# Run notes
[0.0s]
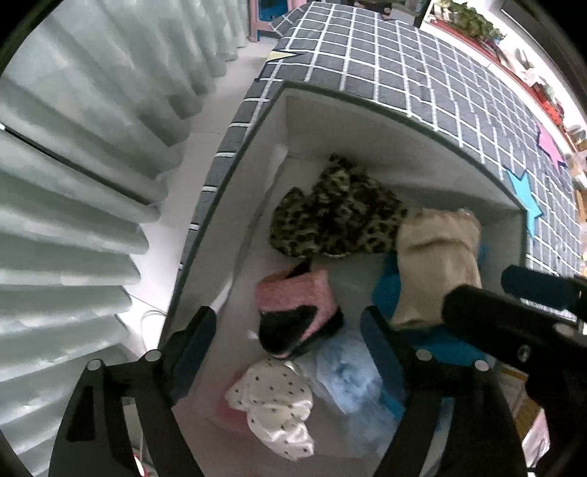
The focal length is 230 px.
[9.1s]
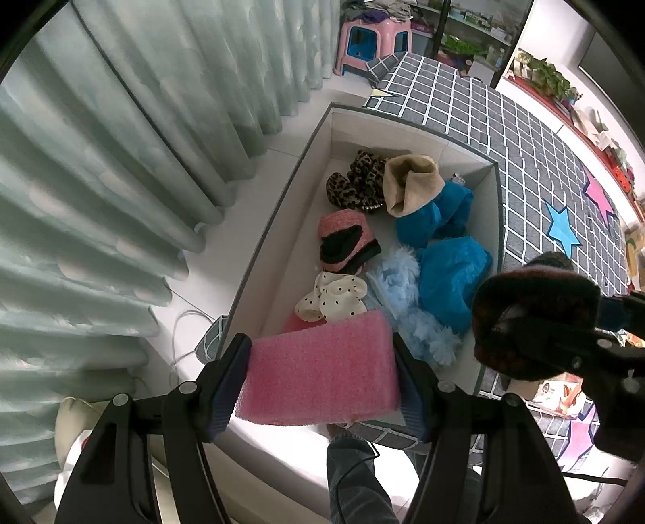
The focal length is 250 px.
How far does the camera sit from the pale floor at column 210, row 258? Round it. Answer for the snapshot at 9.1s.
87 centimetres
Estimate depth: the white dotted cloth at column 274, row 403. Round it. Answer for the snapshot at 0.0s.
12 centimetres
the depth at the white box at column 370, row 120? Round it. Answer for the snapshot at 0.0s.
11 centimetres
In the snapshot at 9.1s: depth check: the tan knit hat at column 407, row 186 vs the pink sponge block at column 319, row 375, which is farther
The tan knit hat
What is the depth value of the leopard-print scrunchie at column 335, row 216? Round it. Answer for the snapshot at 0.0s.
15 centimetres
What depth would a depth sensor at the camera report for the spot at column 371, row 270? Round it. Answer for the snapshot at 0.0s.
18 centimetres
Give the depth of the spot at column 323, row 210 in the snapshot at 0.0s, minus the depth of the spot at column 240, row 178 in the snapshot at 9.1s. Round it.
-76 centimetres
